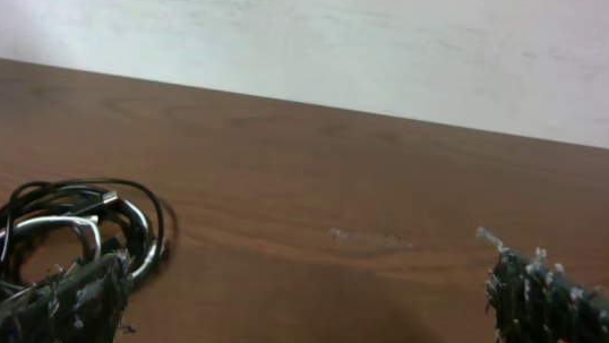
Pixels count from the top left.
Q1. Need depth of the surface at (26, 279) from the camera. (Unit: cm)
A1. It's about 27.8 cm away.

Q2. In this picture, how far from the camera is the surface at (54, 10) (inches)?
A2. Estimated at 22.8 in.

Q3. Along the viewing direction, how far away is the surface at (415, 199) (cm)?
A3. 42.5 cm.

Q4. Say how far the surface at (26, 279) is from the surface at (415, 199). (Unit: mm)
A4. Somewhere around 374 mm.

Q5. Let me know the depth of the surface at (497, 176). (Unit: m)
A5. It's 0.492 m away.

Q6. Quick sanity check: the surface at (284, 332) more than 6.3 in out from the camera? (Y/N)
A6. Y

